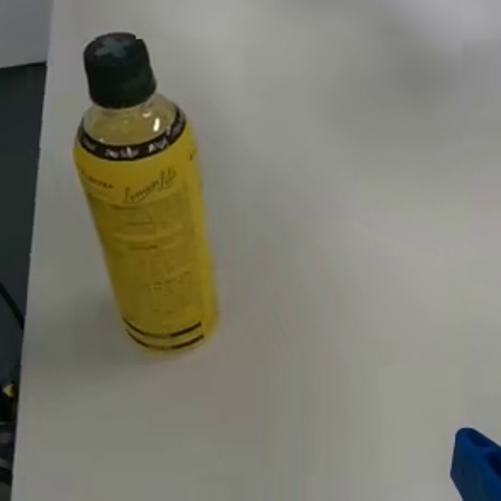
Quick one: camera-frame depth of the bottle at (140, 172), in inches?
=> around 12.6 in
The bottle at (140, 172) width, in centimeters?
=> around 5.9 cm
